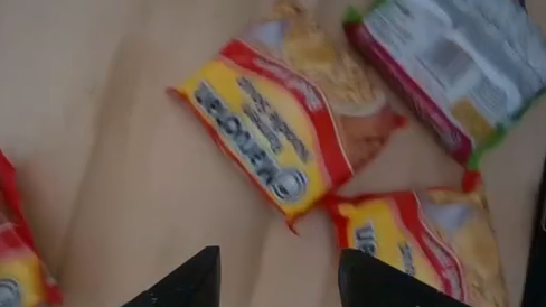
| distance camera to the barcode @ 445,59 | 9.7 in |
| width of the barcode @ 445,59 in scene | 1.0 in |
